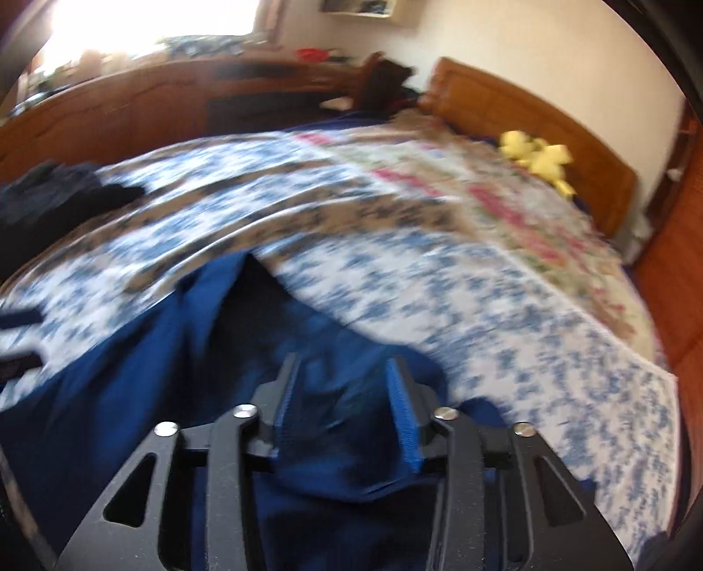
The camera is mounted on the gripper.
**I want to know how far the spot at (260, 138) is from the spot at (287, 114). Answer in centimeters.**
76.9 centimeters

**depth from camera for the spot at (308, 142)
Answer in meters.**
0.652 meters

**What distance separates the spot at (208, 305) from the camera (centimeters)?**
20.6 centimeters

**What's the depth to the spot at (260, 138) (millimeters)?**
602 millimeters

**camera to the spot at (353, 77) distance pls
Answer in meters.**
1.356 meters

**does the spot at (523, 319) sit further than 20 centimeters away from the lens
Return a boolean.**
true

